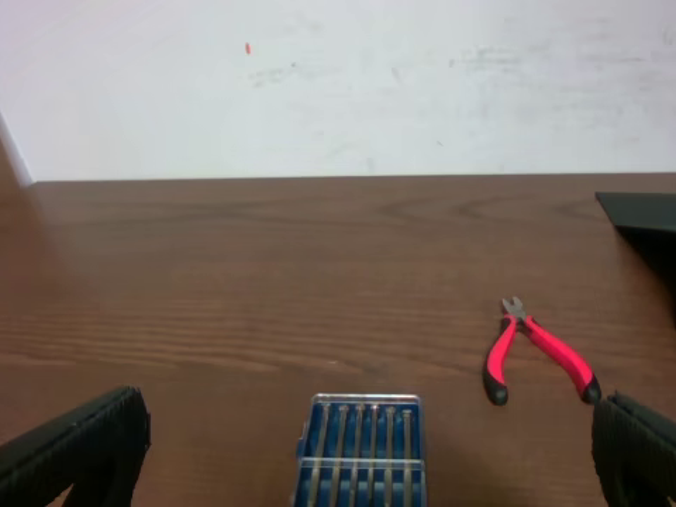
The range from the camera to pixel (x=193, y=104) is 61 centimeters.
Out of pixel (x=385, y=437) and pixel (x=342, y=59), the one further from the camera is pixel (x=342, y=59).
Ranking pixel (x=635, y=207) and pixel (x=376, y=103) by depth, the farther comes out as pixel (x=376, y=103).
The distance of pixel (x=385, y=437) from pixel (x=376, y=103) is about 42 centimeters.
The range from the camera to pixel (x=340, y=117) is 59 centimeters.
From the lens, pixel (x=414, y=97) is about 56 centimeters away.
